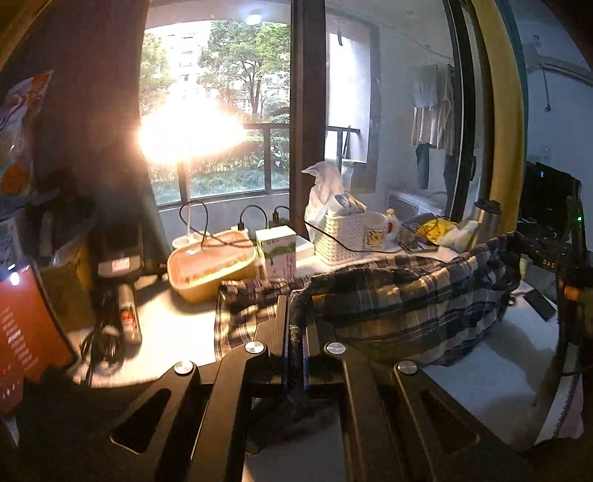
Operator: quick q: the spot at (116, 225) under 14cm from the cam? Reply YES or NO.
Robot: NO
Operator: Please compare the spot at (351, 192) and the spot at (420, 164) and say which is nearer to the camera.
Robot: The spot at (420, 164)
Operator: Estimate depth: the spot at (295, 58).
Robot: ~42.5cm
Operator: Calculate the distance from the spot at (351, 192) to the spot at (361, 142).
Robot: ~55.8cm
Operator: What's the length of the vector from the spot at (116, 225) to the spot at (420, 164)?
Robot: ~221.8cm
Operator: Measure the spot at (169, 290) to the spot at (256, 382), straight line.
Robot: ~41.6cm
Operator: Which is nearer to the camera, would you say: the spot at (169, 290) or the spot at (256, 382)?
Robot: The spot at (256, 382)
